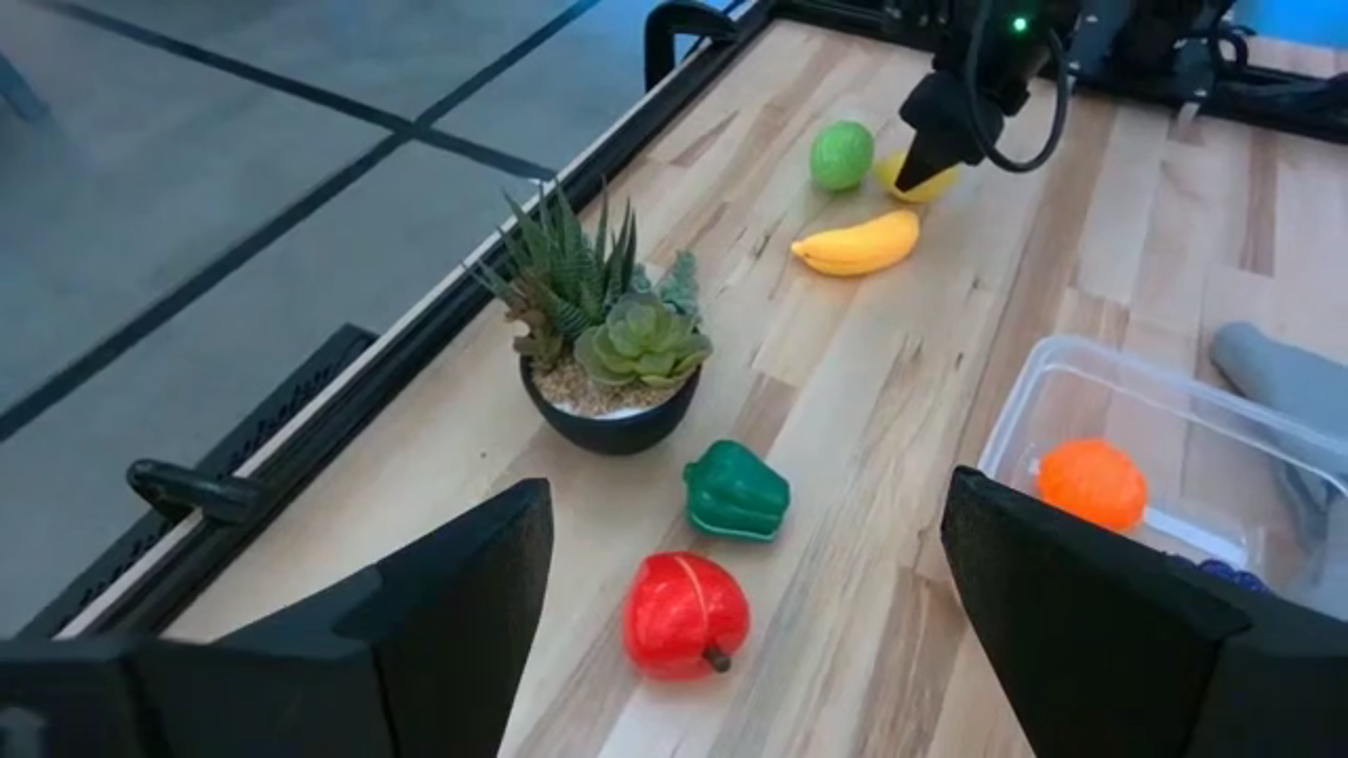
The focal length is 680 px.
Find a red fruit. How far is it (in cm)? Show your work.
Pixel: (685, 617)
Endpoints: (686, 552), (686, 679)
Span in pixels = 679 - 552 = 127 px
Physical span ≈ 5.5 cm
Distance = focal length × physical span / span in pixels = 680 × 5.5 / 127 = 29.4 cm
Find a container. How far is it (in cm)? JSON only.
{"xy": [1247, 506], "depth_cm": 38.1}
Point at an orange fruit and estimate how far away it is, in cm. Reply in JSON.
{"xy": [1092, 483], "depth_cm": 34.7}
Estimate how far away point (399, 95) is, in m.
2.333
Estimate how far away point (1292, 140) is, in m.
0.603
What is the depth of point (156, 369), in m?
1.576
